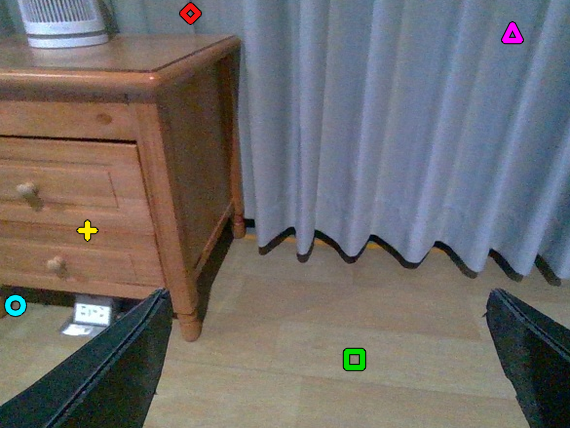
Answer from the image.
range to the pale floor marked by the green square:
72.8 cm
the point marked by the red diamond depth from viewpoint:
77.4 cm
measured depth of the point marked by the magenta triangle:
66.6 cm
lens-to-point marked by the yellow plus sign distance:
60.3 cm
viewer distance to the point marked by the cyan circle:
87.0 cm
